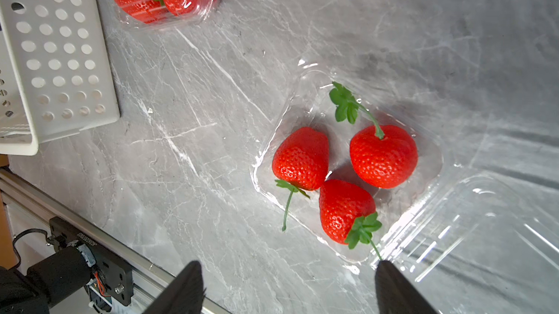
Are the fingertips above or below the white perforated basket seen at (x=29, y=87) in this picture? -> The fingertips appear below the white perforated basket seen at (x=29, y=87) in the picture.
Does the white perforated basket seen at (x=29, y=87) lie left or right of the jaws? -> I'd say left.
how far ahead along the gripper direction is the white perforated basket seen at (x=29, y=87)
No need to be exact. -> The white perforated basket seen at (x=29, y=87): 15 centimeters.
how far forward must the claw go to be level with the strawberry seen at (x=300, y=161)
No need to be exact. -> Still 8 centimeters.
